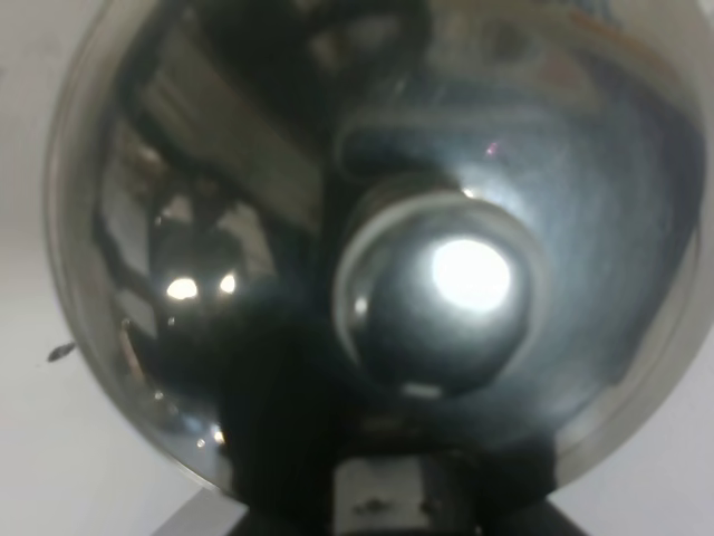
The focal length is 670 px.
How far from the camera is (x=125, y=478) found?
0.364 meters

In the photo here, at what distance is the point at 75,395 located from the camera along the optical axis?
0.906 ft

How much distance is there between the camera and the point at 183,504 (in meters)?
0.450

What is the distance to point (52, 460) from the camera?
11.96 inches

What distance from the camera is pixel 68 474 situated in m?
0.322

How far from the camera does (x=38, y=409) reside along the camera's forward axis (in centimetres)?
26.7

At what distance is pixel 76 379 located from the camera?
0.877 feet

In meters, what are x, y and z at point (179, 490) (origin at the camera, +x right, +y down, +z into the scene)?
(-0.111, 0.137, 0.426)

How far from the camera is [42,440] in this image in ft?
0.939

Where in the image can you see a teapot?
[446,279]
